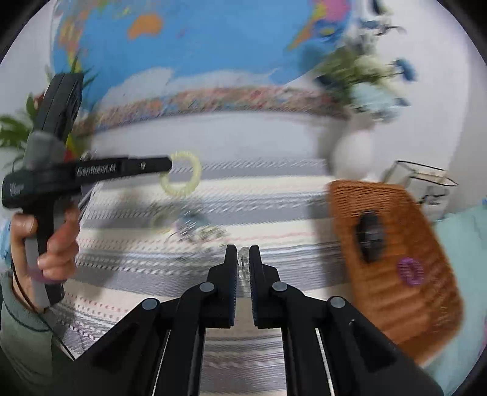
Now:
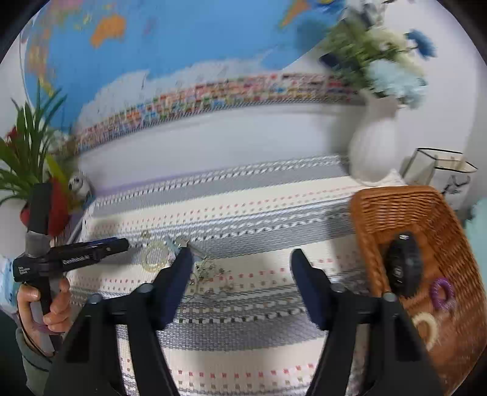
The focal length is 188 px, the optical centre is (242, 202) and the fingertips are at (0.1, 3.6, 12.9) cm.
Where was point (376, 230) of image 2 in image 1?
[349, 215]
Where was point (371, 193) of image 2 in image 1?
[345, 183]
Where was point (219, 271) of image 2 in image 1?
[218, 235]
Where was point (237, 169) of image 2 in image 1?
[238, 162]
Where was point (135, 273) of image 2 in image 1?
[142, 235]
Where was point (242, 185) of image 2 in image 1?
[241, 174]
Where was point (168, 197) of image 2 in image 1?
[177, 177]
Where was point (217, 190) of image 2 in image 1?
[220, 177]
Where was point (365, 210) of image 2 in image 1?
[339, 197]
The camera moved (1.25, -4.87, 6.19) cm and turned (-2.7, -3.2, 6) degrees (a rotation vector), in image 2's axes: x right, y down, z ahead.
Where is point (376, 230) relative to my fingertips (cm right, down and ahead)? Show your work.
Same point in image 1: (349, 215)
Lens distortion: too large to triangulate
Depth ~ 21.4 cm
Right of the camera ~ 18.9 cm
Down from the camera ~ 4.0 cm
From the fingertips = (right, down, depth) - fingertips = (18.9, 4.0, 21.4) - (0.1, 3.6, 12.9) = (18.8, 0.4, 8.5) cm
If I closed now, would that point be between the fingertips? no
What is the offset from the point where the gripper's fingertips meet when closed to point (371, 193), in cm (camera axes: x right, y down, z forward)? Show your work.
Same point in image 1: (345, 183)
Lens distortion: too large to triangulate
Depth ~ 19.2 cm
Right of the camera ~ 16.0 cm
Down from the camera ~ -1.2 cm
From the fingertips = (right, down, depth) - fingertips = (16.0, -1.2, 19.2) - (0.1, 3.6, 12.9) = (15.9, -4.8, 6.3) cm
If I closed now, would that point be between the fingertips? no
